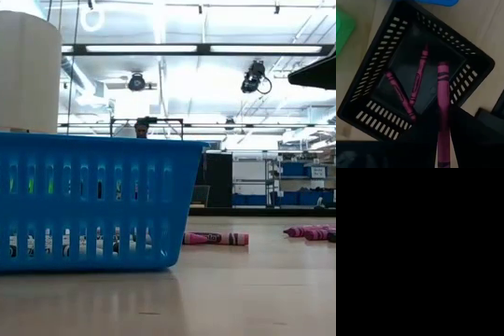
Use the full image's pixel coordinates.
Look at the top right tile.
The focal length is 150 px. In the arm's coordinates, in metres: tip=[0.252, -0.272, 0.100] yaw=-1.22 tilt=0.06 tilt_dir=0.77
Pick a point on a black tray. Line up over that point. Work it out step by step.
Black tray: pixel (467, 77)
Spot straight below the gripper: (440, 76)
Gap right in the picture ≈ 0.031 m
Gap up in the picture ≈ 0.008 m
Picture right, in the arm's axes = (cos(yaw), sin(yaw)) = (cos(-1.22), sin(-1.22)) = (0.344, -0.939)
Picture up, in the arm's axes = (-sin(yaw), cos(yaw)) = (0.939, 0.344)
Move = gap right × picture right + gap up × picture up = 0.031 × (0.344, -0.939) + 0.008 × (0.939, 0.344) = (0.018, -0.026) m
Target = tip + move = (0.252, -0.272) + (0.018, -0.026) = (0.270, -0.298) m
Distance to move = √(0.018² + (-0.026)²) = 0.032 m
Lined up to begin with (within 0.02 m)? 0.032 ≥ 0.02, so no
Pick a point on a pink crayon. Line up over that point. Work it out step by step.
Pink crayon: pixel (442, 99)
Spot straight below the gripper: (440, 76)
Gap right in the picture ≈ -0.002 m
Gap up in the picture ≈ 0.011 m (measured in the arm's xy plane; from this camera angle, the point appears below the landing spot)
Picture right, in the arm's axes = (cos(yaw), sin(yaw)) = (cos(-1.22), sin(-1.22)) = (0.344, -0.939)
Picture up, in the arm's axes = (-sin(yaw), cos(yaw)) = (0.939, 0.344)
Move = gap right × picture right + gap up × picture up = -0.002 × (0.344, -0.939) + 0.011 × (0.939, 0.344) = (0.010, 0.006) m
Target = tip + move = (0.252, -0.272) + (0.010, 0.006) = (0.262, -0.266) m
Distance to move = √(0.010² + 0.006²) = 0.012 m
Lined up to begin with (within 0.02 m)? 0.012 < 0.02, so yes
